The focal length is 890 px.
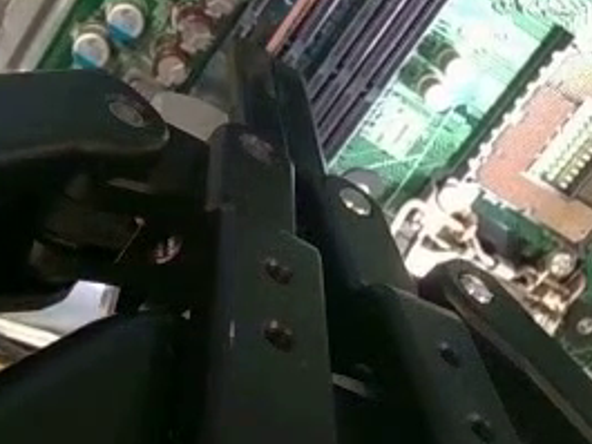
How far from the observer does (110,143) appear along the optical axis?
10.4cm

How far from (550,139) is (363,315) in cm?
12.5

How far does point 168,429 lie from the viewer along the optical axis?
0.256 feet

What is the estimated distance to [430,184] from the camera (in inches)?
8.44

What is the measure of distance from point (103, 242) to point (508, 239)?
137 mm

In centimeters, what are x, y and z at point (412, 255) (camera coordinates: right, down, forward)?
(2.7, 0.8, 21.6)

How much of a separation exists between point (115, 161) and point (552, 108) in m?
0.132

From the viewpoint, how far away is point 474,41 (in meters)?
0.199

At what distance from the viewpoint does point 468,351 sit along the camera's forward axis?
0.326 ft

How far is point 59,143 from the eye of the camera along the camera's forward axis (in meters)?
0.097

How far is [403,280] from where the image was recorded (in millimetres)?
115

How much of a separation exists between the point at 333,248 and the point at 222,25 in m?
0.081

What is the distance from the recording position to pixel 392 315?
9.9 centimetres

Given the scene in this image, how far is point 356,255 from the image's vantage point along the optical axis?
11.4 cm

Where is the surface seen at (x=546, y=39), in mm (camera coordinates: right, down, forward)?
(56, -42, 201)

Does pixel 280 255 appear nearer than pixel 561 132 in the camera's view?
Yes

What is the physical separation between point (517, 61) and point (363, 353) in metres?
0.122

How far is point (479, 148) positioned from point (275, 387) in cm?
14.4

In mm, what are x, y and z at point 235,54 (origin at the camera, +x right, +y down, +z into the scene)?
(-11, -31, 160)

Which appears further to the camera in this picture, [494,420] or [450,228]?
[450,228]
